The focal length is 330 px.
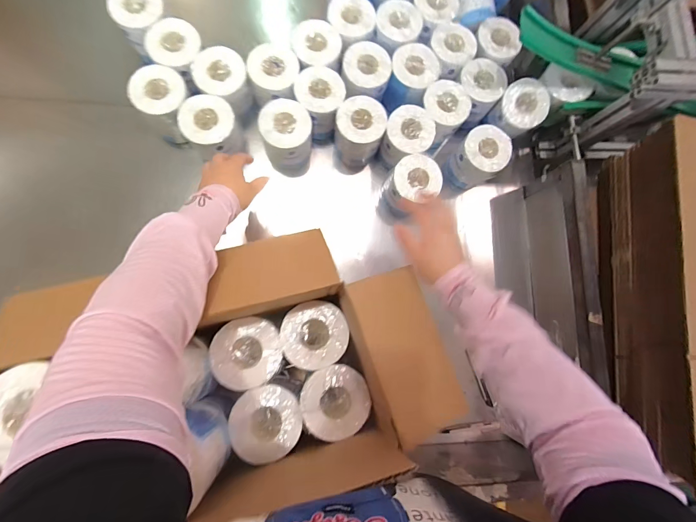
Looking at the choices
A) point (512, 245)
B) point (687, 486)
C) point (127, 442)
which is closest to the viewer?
point (127, 442)

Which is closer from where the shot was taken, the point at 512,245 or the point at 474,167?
the point at 474,167

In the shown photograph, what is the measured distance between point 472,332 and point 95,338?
0.372 m

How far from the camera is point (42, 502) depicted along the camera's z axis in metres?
0.165

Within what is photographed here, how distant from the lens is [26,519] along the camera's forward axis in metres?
0.157

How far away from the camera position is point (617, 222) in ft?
2.210

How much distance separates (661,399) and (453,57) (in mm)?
744

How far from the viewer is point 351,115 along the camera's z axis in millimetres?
640

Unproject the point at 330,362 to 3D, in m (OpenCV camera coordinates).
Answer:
(-0.025, 0.145, 0.468)

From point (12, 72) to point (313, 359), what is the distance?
115.5 cm

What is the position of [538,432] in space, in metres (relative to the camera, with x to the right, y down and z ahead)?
(0.205, 0.183, 0.351)

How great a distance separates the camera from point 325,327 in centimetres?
47.6

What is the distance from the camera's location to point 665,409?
1.767ft

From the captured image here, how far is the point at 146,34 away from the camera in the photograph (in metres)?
0.628

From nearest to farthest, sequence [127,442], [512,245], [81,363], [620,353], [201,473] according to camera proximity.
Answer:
[127,442]
[81,363]
[201,473]
[620,353]
[512,245]

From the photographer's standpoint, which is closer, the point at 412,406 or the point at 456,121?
the point at 412,406

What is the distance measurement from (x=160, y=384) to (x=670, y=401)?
0.738 m

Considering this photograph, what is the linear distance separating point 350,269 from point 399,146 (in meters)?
0.382

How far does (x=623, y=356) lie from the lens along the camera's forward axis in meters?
0.629

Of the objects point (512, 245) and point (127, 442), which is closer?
point (127, 442)

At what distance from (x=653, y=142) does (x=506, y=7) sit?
0.499 meters

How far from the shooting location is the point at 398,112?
649mm

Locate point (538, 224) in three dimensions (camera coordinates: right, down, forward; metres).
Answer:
(0.431, -0.082, 0.743)
